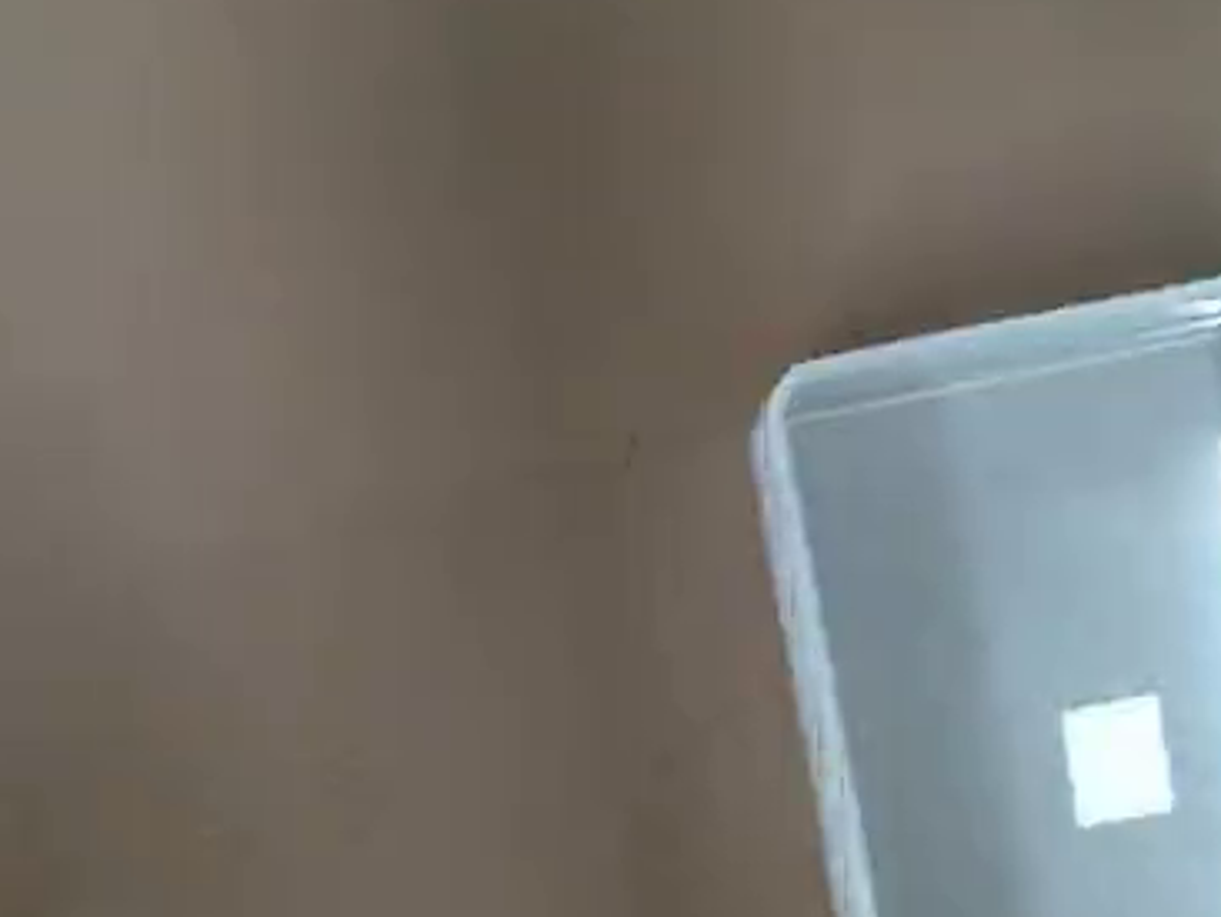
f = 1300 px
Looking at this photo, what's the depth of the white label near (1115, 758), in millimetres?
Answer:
about 476 mm
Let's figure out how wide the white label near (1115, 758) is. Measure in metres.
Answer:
about 0.04 m
